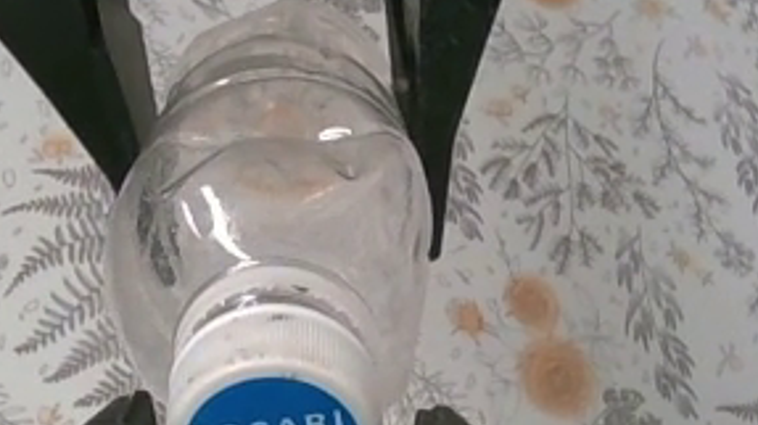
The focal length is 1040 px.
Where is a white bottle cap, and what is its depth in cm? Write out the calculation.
Position in the image: (273, 415)
Edge pixels: (167, 402), (376, 402)
Size in pixels = 376 - 167 = 209 px
True size ≈ 2.8 cm
Depth = focal length × true size / size in pixels = 1040 × 2.8 / 209 = 13.9 cm
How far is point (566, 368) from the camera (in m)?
0.53
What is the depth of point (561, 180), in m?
0.58
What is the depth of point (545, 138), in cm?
59.0
